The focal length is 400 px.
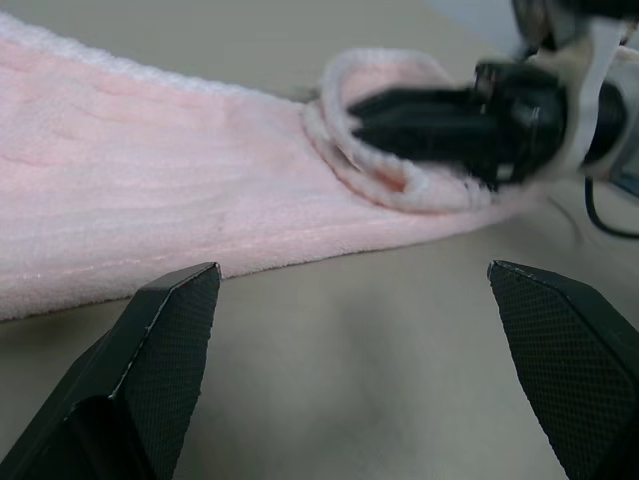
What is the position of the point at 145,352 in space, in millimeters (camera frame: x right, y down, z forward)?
(-28, 18, 64)

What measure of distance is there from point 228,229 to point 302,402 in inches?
2.52

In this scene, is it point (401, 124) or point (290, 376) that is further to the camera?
point (401, 124)

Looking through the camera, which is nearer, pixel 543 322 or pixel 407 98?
pixel 543 322

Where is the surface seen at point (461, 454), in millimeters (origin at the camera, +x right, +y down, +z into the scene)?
(46, 68, 125)

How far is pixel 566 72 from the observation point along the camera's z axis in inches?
7.16

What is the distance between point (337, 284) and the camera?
15.5cm

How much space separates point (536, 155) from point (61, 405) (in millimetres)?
208

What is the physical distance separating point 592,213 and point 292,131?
23.0 centimetres

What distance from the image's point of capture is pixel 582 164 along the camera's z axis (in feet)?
0.700

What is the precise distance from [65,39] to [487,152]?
0.739 feet

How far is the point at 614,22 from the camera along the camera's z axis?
16.3 cm

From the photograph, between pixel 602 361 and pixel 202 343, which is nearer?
pixel 602 361

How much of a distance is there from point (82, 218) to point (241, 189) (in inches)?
2.29

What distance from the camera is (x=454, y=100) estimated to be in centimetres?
21.0

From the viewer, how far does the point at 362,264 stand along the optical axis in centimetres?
16.8

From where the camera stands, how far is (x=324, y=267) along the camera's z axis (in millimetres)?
158

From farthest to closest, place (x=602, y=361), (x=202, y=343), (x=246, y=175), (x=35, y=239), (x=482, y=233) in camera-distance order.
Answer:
(x=482, y=233) > (x=246, y=175) > (x=35, y=239) > (x=202, y=343) > (x=602, y=361)

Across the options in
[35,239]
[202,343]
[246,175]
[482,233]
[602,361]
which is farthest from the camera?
[482,233]

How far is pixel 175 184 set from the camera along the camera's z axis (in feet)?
0.500

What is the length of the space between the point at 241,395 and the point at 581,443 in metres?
0.083

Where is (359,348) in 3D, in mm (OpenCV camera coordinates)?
(15, 37, 140)

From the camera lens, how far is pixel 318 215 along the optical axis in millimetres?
164
